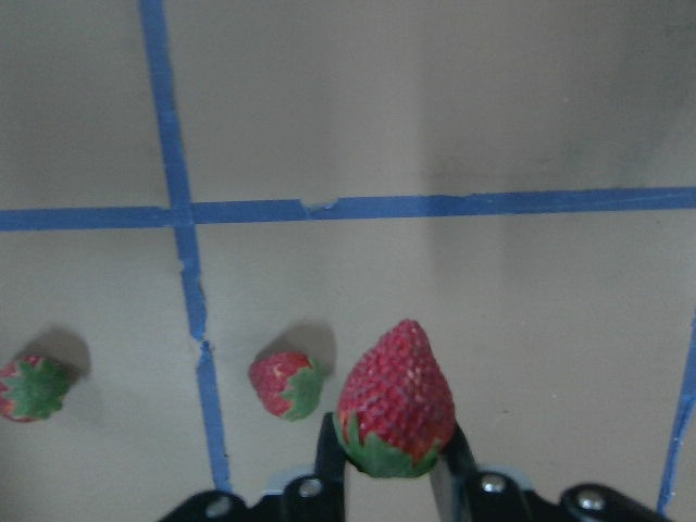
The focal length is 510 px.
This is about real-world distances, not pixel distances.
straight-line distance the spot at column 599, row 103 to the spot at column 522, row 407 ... 0.147 metres
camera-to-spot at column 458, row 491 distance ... 0.119 metres
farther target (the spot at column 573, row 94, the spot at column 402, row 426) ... The spot at column 573, row 94
